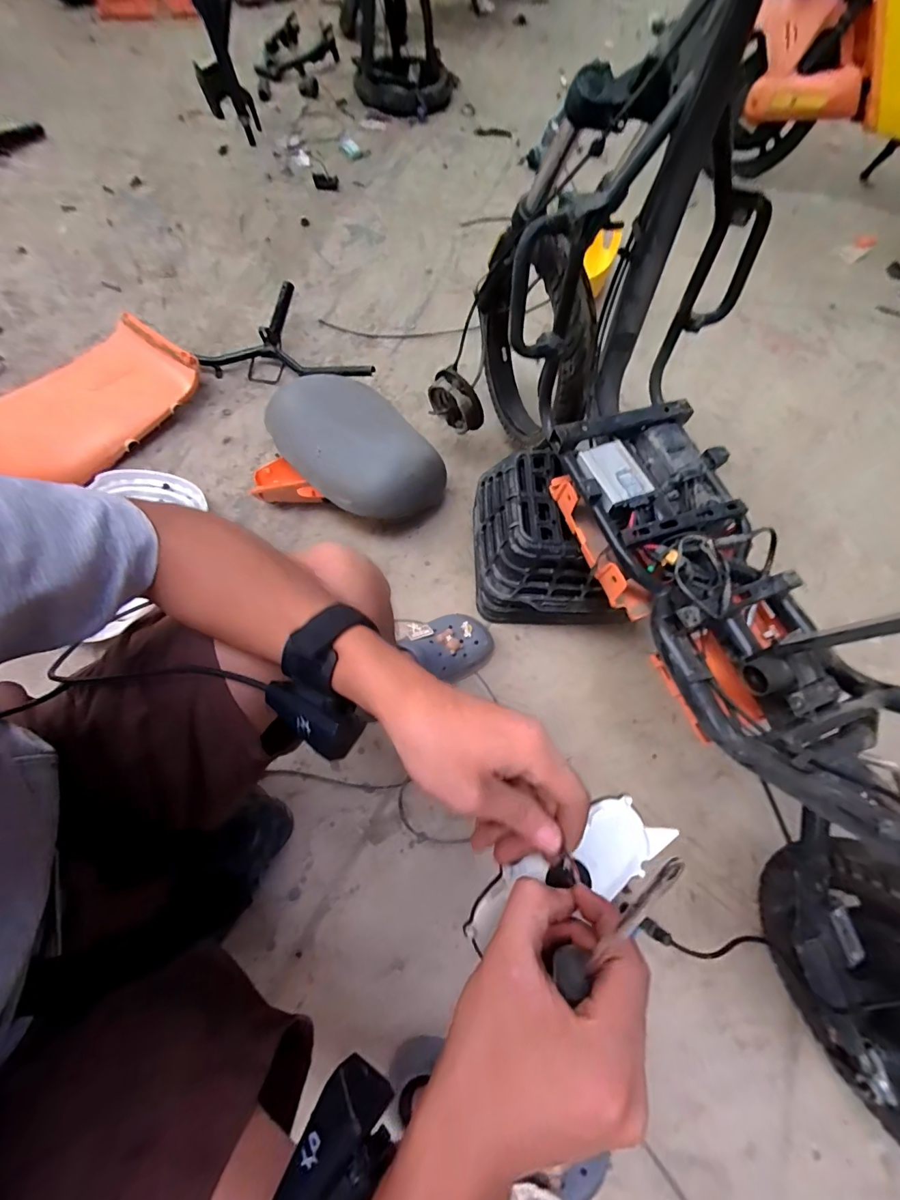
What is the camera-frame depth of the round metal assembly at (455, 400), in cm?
88.1
